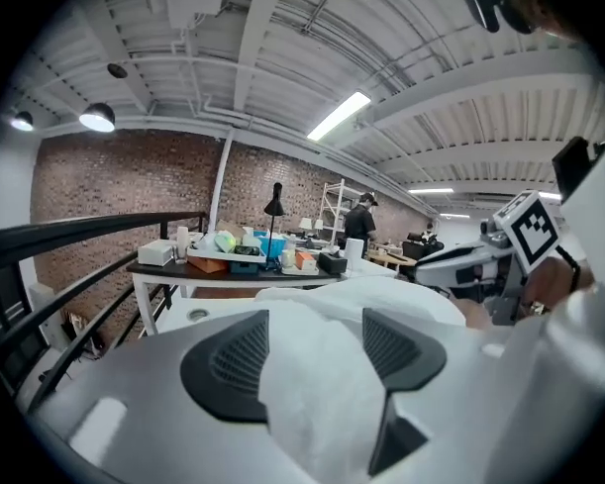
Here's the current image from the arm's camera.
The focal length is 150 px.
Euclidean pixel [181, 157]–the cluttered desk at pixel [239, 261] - 2.74 meters
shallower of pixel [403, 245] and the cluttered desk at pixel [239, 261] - The cluttered desk at pixel [239, 261]
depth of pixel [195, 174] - 2.21 meters
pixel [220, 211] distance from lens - 2.49 meters
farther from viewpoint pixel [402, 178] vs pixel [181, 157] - Pixel [402, 178]
